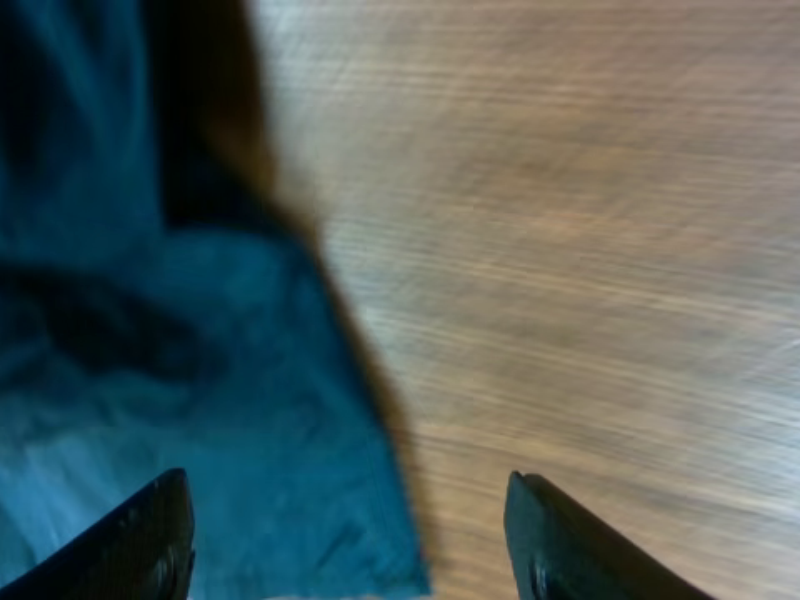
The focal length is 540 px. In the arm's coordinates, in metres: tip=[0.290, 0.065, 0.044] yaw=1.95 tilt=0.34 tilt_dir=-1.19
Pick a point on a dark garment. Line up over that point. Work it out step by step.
Dark garment: at (90, 342)
Going straight down, the gripper lands at: (435, 344)
Error right in the image ~ -0.121 m
Error up in the image ~ -0.022 m
Image right, in the arm's axes = (cos(yaw), sin(yaw)) = (cos(1.95), sin(1.95)) = (-0.370, 0.929)
Image up, in the arm's axes = (-sin(yaw), cos(yaw)) = (-0.929, -0.370)
Move = error right * image right + error up * image up = -0.121 * (-0.370, 0.929) + (-0.022) * (-0.929, -0.370) = (0.065, -0.104) m
New position = tip + move = (0.290, 0.065) + (0.065, -0.104) = (0.355, -0.039) m
Distance to move = sqrt(0.065**2 + (-0.104)**2) = 0.123 m
Lined up before moving (within 0.02 m)? 0.123 >= 0.02, so no
